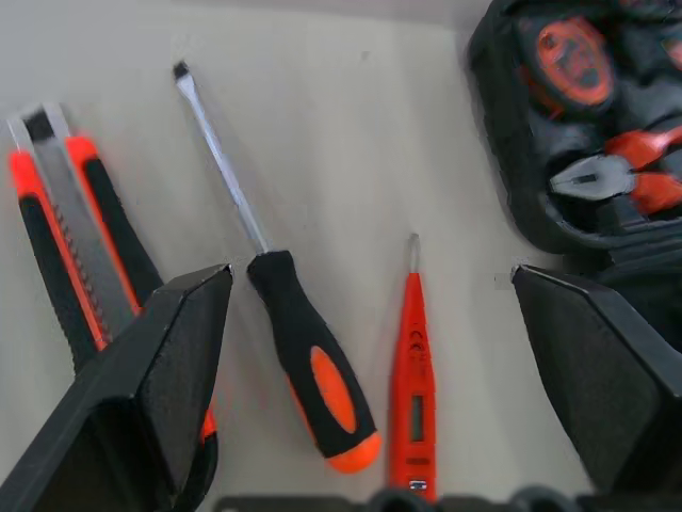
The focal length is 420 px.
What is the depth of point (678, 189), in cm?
22.0
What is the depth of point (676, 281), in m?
0.212
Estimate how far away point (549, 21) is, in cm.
22.9
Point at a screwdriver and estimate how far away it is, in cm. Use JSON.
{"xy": [282, 300], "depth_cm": 16.6}
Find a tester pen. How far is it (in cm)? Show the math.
Location: (410, 374)
Endpoints: (391, 367), (433, 367)
Apparent span = 433 - 391 = 42 px
Physical span: about 1.7 cm
Depth = focal length * physical span / apparent span = 420 * 1.7 / 42 = 17.0 cm
